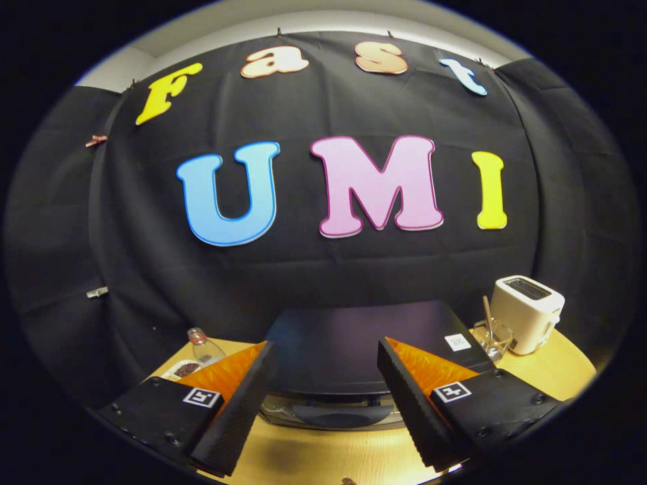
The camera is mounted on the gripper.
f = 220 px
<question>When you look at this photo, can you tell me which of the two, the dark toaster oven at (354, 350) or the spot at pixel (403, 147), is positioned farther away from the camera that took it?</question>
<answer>Farther: the spot at pixel (403, 147)</answer>
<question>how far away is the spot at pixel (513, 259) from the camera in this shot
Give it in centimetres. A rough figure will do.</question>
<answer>60 centimetres from the camera.</answer>
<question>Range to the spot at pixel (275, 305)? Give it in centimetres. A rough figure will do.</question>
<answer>61 centimetres from the camera.</answer>
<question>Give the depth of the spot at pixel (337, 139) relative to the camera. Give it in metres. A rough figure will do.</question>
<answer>Depth: 0.54 metres.</answer>
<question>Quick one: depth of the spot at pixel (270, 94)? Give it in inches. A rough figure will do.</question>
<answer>Estimated at 21 inches.</answer>
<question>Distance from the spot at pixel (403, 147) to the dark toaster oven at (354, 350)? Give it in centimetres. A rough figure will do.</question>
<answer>~59 centimetres</answer>
